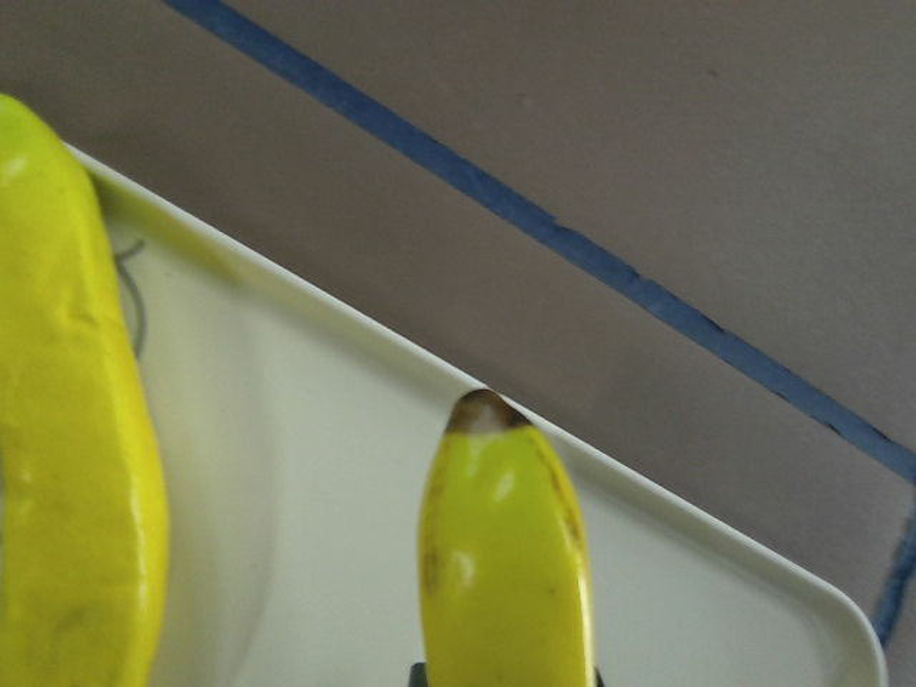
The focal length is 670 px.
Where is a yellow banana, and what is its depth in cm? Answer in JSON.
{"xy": [504, 554], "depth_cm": 11.7}
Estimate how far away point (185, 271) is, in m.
0.186
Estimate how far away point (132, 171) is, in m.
0.186
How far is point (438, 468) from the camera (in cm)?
13.1
